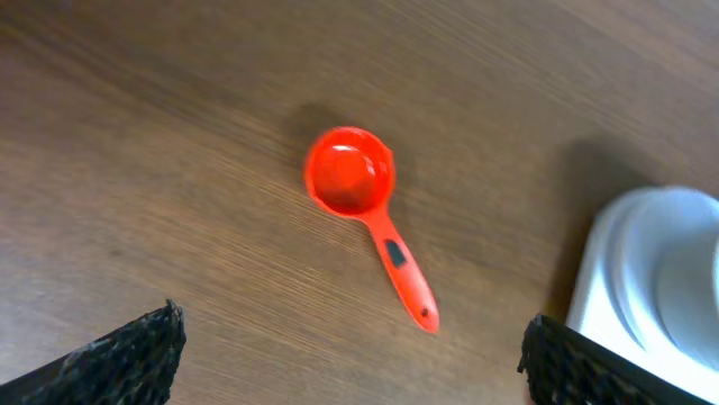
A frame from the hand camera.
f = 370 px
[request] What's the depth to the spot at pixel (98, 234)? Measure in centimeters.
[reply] Somewhere near 22.2 cm.
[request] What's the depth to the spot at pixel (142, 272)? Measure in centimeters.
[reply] Somewhere near 22.4 cm.
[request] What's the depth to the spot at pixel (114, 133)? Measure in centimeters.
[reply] Somewhere near 23.7 cm.
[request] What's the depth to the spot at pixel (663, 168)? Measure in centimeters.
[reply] Somewhere near 34.4 cm.
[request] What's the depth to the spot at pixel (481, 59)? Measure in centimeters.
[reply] Somewhere near 32.1 cm.
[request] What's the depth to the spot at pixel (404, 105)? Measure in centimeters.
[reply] Somewhere near 29.2 cm.
